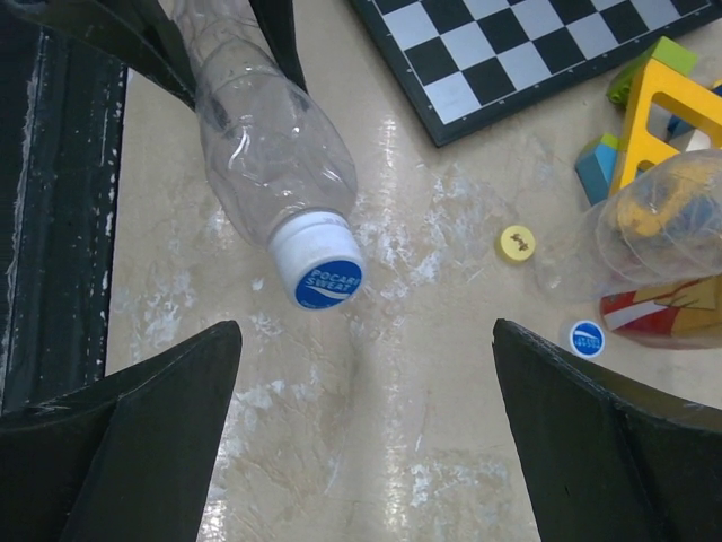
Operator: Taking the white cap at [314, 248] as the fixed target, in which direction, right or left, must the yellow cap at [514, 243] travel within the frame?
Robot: left
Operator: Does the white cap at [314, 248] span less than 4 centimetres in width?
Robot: yes
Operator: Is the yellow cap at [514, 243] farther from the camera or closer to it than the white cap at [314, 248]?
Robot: farther
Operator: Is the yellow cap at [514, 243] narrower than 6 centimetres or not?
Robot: yes
